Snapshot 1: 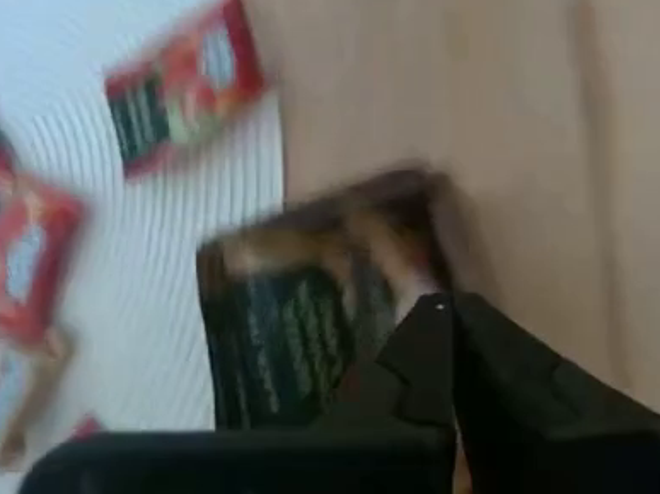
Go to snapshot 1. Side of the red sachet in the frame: left.
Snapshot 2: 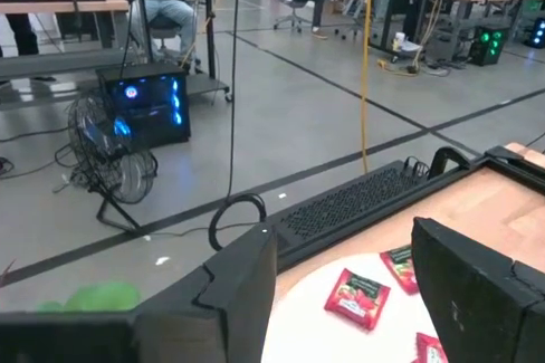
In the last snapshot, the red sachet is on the right.
